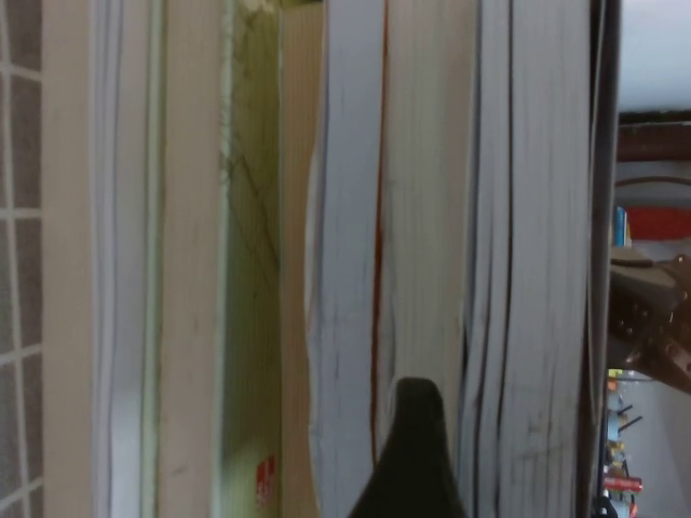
What's the range from the camera to the surface at 673,303? Roughly is fine.
0.34 metres
Please estimate how far the surface at 374,491 lies from the surface at 260,478. Roughly is fine.
0.11 metres
Quick check: how far is the surface at 188,111 from the surface at 103,459? Roughly is fine.
0.08 metres
does the camera sit more than 0.4 metres from the surface at 103,459
no
What depth does the camera see the surface at 131,153 at? Roughly is fine.
0.15 metres
